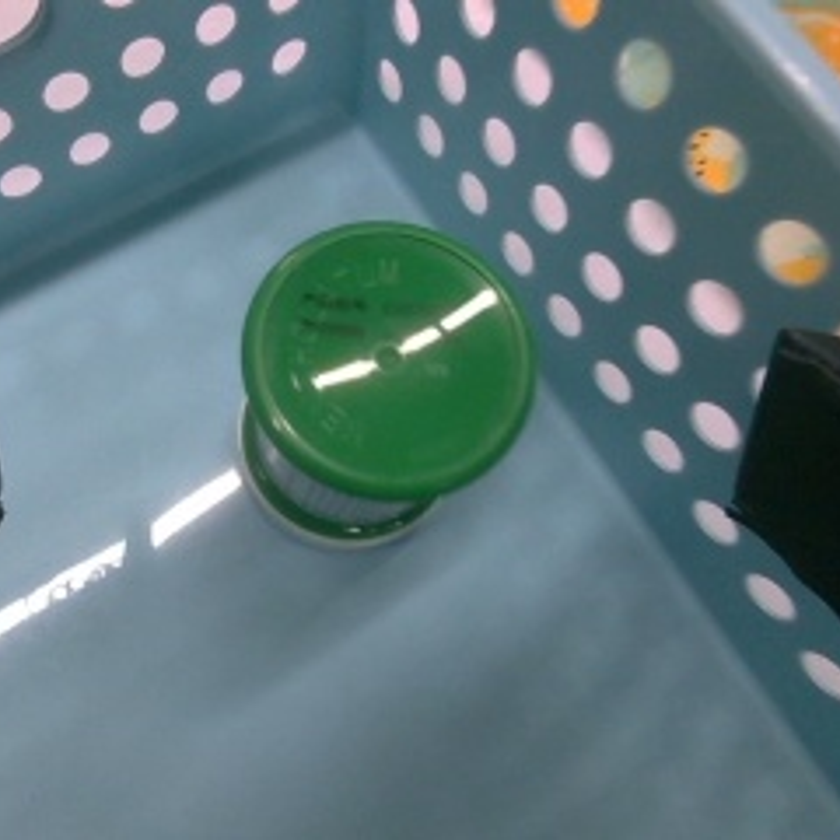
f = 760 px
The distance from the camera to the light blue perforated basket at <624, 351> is 13.1 cm.
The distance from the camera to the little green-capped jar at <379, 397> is 10.0 cm.
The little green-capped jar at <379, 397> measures 3.9 cm across.
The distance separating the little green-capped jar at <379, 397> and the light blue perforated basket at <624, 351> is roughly 5.5 cm.
